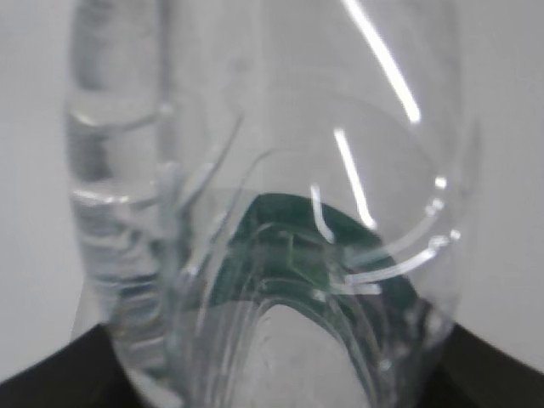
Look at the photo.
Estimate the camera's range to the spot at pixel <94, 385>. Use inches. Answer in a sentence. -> The spot at pixel <94, 385> is at a depth of 2.5 in.
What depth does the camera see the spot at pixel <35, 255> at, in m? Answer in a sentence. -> In camera coordinates, the spot at pixel <35, 255> has a depth of 0.425 m.
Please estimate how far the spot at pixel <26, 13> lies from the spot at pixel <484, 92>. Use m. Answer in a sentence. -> Measured in 3D, the distance from the spot at pixel <26, 13> to the spot at pixel <484, 92> is 0.408 m.
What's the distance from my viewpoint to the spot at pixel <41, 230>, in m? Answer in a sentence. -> The camera is separated from the spot at pixel <41, 230> by 0.431 m.
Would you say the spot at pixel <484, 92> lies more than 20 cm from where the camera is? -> yes
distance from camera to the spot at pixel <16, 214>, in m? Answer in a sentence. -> The estimated depth of the spot at pixel <16, 214> from the camera is 0.401 m.
